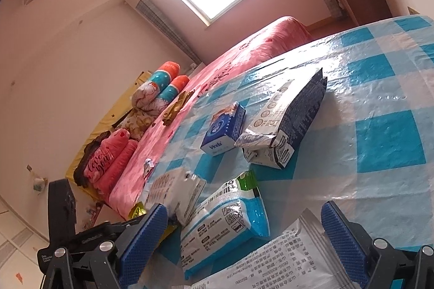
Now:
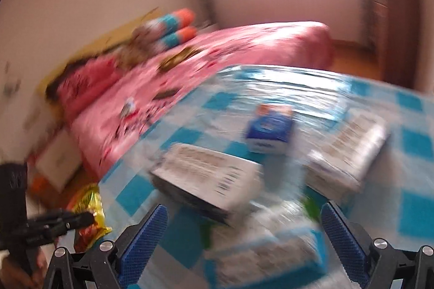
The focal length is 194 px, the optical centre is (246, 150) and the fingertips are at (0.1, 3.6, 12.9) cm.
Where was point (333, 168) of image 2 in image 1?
[257, 136]
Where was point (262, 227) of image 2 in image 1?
[203, 208]
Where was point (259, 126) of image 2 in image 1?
[209, 132]
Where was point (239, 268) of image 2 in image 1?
[190, 247]
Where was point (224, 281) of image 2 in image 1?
[185, 263]
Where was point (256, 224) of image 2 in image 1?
[200, 209]
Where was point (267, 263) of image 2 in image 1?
[206, 237]
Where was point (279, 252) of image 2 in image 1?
[211, 224]
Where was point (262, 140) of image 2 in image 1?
[211, 142]
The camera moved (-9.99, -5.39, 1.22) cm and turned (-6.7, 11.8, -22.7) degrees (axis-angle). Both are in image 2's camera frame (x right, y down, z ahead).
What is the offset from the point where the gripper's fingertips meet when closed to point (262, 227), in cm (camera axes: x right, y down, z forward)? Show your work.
Match in image 1: (203, 208)
Lens distortion: small
Without the rotation = (203, 208) rotated by (6.7, -11.8, 22.7) degrees = (145, 158)
Shift in x = 145 − 262 = -117 px
Pixels from centre = 145 − 246 = -101 px
Depth = (focal length × move right − pixels from centre × move ahead) ÷ shift = (194 × (-9.99) − (-101) × 1.22) ÷ (-117) = (-1938.06 − (-123.22)) ÷ (-117) = -1814.84 ÷ (-117) = 15.5 cm
Right of the camera ≈ 1.4 cm
Down from the camera ≈ 6.5 cm
From the fingertips = (right, down, depth) − fingertips = (1.4, 6.5, 15.5) − (0.1, 3.6, 12.9) = (1.3, 2.9, 2.6) cm
Would the fingertips close on that exact spot? no
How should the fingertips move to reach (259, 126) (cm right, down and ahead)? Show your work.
Match in image 1: (209, 132)
Lens distortion: small
Without the rotation = (209, 132) rotated by (6.7, -11.8, 22.7) degrees = (181, 85)
Shift in x = 181 − 259 = -78 px
Pixels from centre = 181 − 246 = -65 px
Depth = (focal length × move right − pixels from centre × move ahead) ÷ shift = (194 × (-9.99) − (-65) × 1.22) ÷ (-78) = (-1938.06 − (-79.3)) ÷ (-78) = -1858.76 ÷ (-78) = 23.8 cm
Right of the camera = (x − centre x) × depth ÷ focal length = (259 − 246) × 23.8 ÷ 194 = 1.6 cm
Down from the camera = (y − centre y) × depth ÷ focal length = (126 − 150) × 23.8 ÷ 194 = -2.9 cm
From the fingertips = (right, down, depth) − fingertips = (1.6, -2.9, 23.8) − (0.1, 3.6, 12.9) = (1.5, -6.5, 10.9) cm
Would the fingertips close on that exact spot? no
